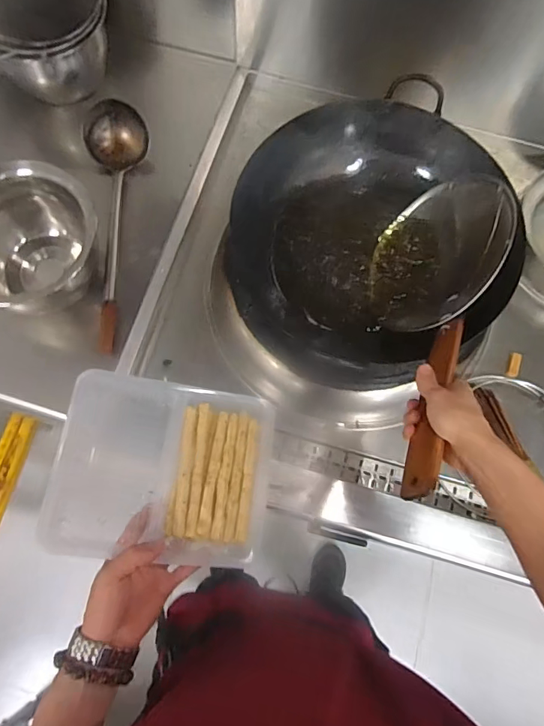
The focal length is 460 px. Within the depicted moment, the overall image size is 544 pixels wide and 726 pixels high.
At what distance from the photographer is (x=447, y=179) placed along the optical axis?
79.9cm

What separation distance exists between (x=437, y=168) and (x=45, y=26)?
0.839 metres

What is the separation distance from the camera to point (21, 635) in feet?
5.400

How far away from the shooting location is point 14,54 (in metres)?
0.863

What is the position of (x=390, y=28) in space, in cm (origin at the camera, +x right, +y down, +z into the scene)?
(28.0, -79.1, 114.3)

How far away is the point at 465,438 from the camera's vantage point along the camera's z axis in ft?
1.538

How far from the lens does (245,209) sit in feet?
2.466

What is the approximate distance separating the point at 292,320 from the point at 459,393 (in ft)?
1.174

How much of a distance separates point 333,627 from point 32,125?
50.12 inches

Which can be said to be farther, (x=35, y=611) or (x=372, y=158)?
(x=35, y=611)

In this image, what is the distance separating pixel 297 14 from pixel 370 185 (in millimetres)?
613

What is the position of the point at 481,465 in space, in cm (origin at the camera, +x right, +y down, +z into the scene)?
(21.0, 10.3, 45.7)

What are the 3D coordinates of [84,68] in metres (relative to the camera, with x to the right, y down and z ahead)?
(-0.388, -0.608, 0.980)

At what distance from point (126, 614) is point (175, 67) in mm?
1122

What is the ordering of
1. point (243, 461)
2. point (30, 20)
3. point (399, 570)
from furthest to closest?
1. point (399, 570)
2. point (30, 20)
3. point (243, 461)

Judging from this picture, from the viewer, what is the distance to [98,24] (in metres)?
0.933

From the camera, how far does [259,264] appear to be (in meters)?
0.781

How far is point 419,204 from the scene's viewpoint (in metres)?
0.843

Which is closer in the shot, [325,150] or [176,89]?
[325,150]

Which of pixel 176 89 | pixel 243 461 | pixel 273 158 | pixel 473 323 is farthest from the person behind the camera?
pixel 176 89

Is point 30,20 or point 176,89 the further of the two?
point 176,89

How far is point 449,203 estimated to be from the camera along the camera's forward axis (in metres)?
0.825

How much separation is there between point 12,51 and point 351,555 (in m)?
1.632
